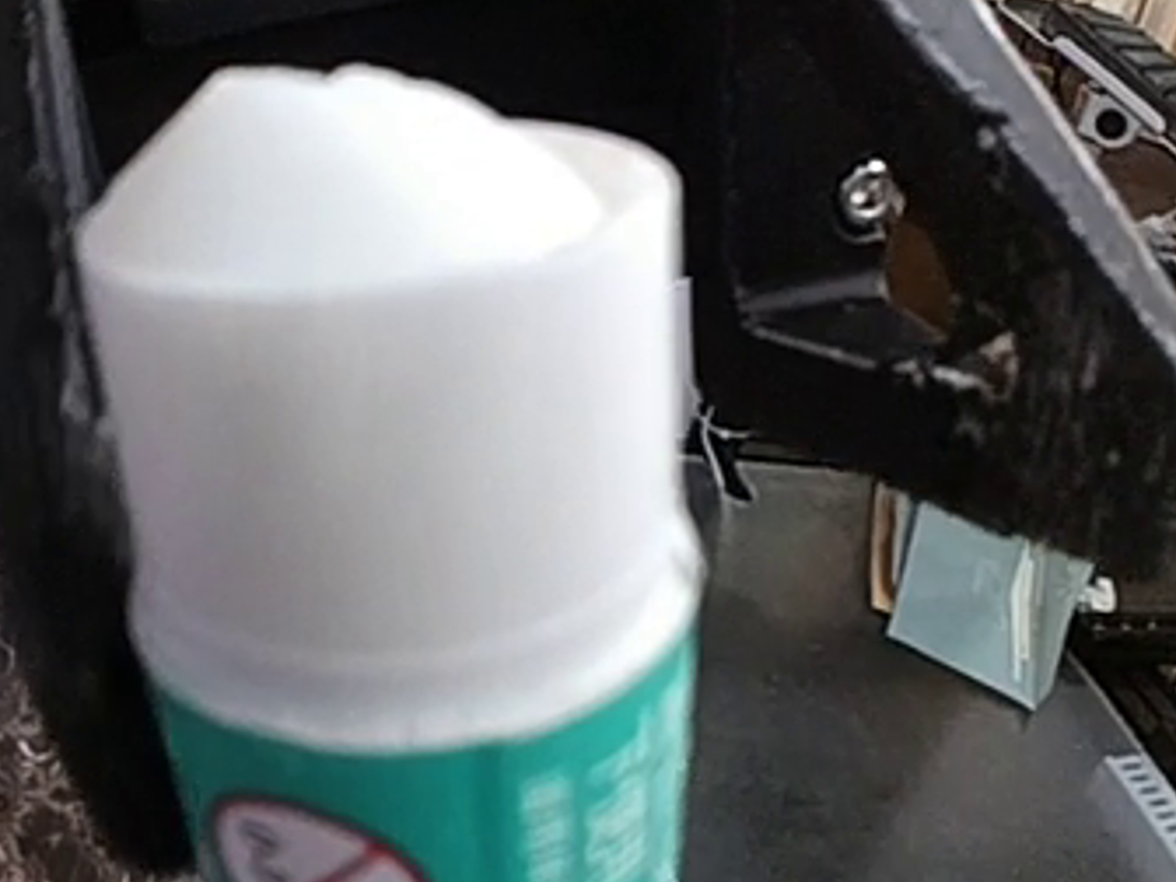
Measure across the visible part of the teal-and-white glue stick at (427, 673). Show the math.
Actual size ≈ 2.0 cm
Opposite edges: (154, 689), (692, 659)
Apparent size = sqrt((692 - 154)^2 + (689 - 659)^2) = 539 px
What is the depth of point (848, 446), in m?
0.098
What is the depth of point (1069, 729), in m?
0.679
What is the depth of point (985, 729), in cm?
66.5
